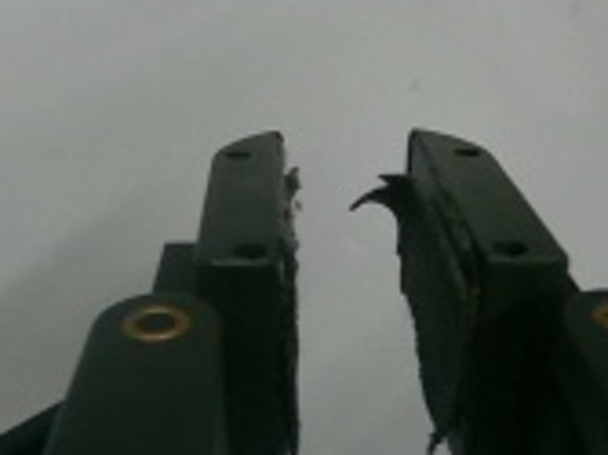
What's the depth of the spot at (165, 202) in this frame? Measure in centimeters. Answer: 15.7
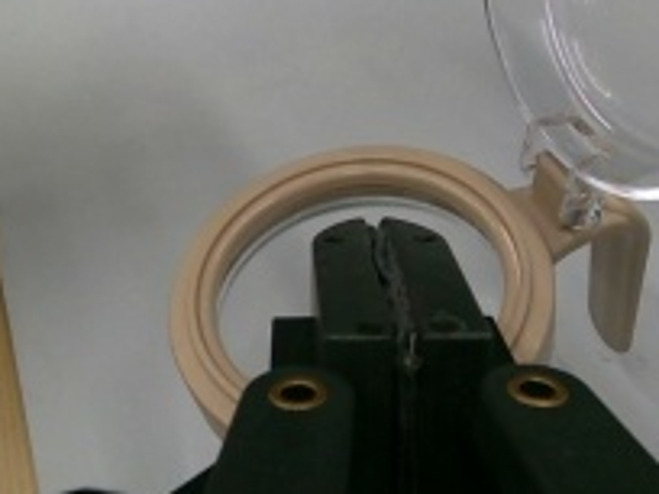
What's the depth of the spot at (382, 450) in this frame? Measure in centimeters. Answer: 8.0
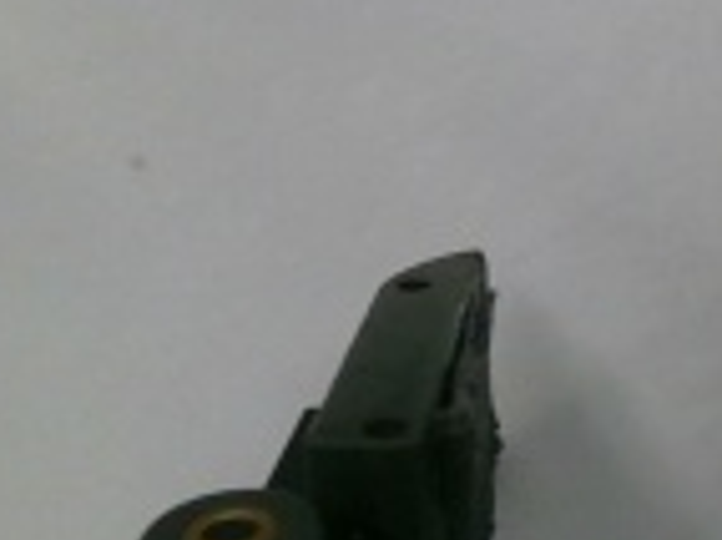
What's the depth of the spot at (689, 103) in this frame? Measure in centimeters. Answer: 13.2
